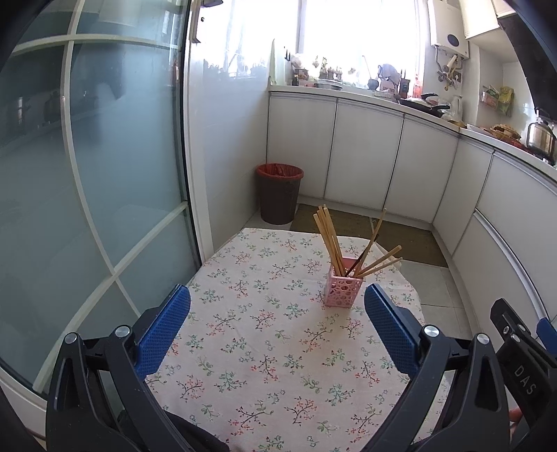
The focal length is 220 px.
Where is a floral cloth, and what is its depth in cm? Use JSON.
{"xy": [265, 368], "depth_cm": 34.5}
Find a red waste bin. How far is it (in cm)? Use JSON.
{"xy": [277, 179], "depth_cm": 108.2}
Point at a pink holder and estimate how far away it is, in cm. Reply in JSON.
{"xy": [341, 291], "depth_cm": 45.1}
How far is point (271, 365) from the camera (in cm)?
35.1
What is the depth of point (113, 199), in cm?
26.8
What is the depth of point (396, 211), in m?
1.28
